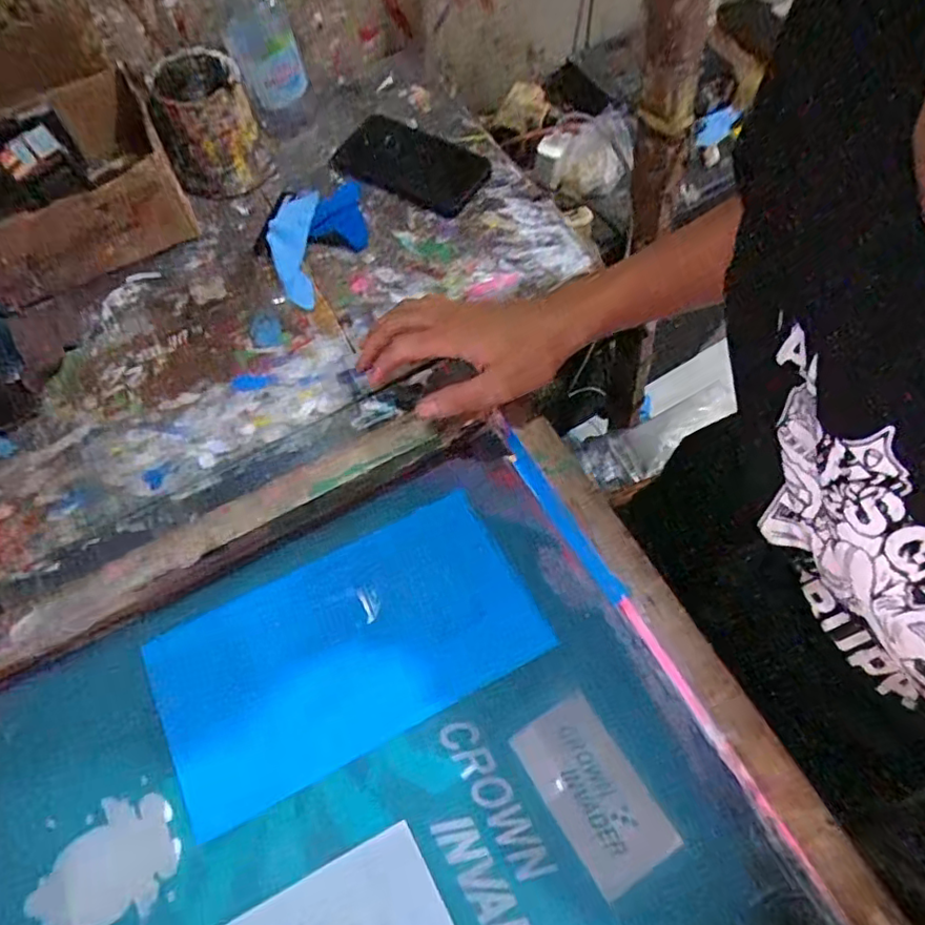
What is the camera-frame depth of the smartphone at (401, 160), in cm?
62.1
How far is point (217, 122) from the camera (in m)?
0.553
